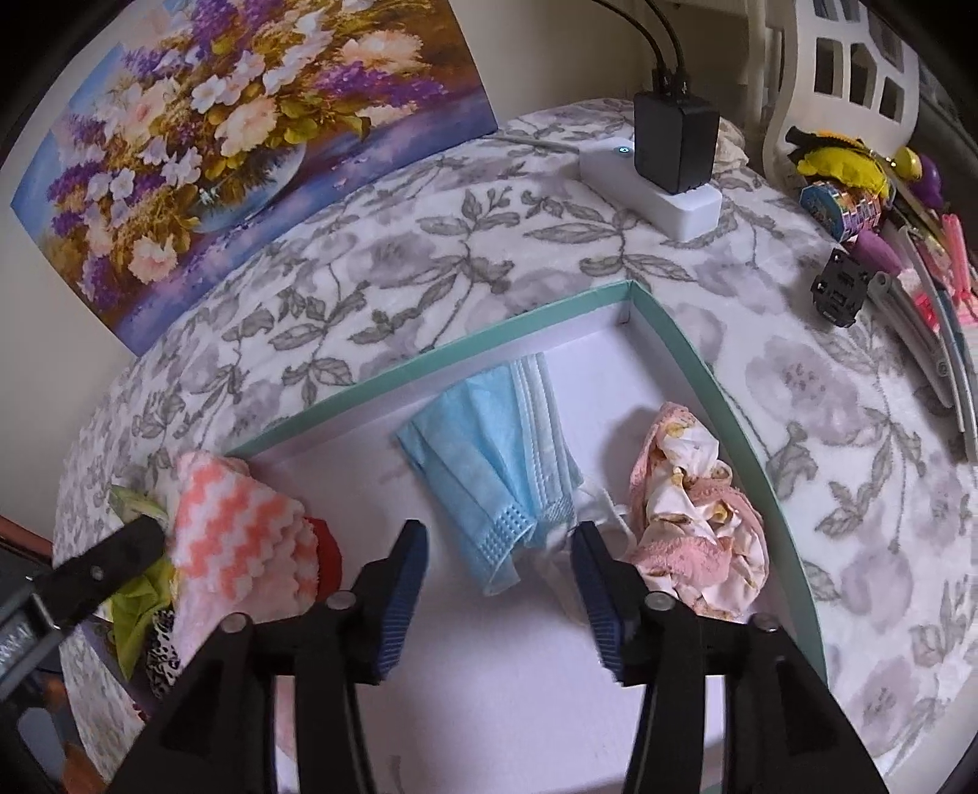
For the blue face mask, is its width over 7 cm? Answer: No.
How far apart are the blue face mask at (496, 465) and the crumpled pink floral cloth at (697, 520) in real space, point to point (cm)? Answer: roughly 8.1 cm
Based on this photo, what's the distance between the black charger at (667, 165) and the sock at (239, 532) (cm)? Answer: Best guess: 31.0 cm.
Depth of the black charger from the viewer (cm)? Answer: Approximately 17.4 cm.
